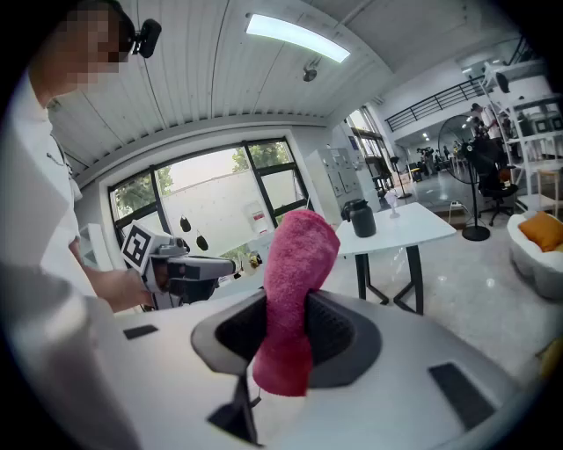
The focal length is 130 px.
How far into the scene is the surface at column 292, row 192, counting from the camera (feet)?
8.9 ft
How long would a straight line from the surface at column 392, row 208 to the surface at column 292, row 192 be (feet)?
6.8 ft
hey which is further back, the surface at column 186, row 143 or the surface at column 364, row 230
the surface at column 186, row 143
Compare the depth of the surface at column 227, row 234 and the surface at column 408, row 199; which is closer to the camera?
the surface at column 227, row 234
